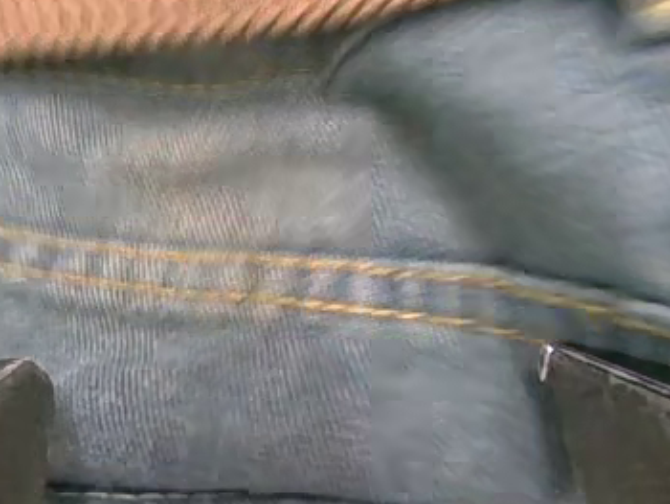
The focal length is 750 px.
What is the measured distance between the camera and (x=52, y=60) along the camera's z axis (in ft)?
0.362

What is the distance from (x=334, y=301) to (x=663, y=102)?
0.145ft

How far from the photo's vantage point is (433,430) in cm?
10.1

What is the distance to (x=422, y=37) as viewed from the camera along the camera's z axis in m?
0.098

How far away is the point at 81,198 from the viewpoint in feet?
0.342

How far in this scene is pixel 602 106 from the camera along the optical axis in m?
0.089

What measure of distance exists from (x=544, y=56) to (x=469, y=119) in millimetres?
11

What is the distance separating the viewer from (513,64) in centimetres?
9.3

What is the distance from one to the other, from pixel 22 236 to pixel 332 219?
4.4 cm

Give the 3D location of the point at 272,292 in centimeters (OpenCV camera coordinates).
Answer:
(-0.9, 0.5, 10.1)

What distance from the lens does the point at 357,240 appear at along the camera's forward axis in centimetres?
10.2

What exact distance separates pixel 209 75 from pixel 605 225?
0.181ft

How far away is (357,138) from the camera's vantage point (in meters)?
0.104

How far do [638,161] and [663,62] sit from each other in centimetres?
1.1

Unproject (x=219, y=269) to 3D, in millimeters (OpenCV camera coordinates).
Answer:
(-16, 2, 102)

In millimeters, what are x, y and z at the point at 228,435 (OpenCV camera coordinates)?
(-15, 25, 101)

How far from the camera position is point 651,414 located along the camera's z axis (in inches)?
3.13

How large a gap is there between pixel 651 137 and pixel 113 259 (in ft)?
0.222
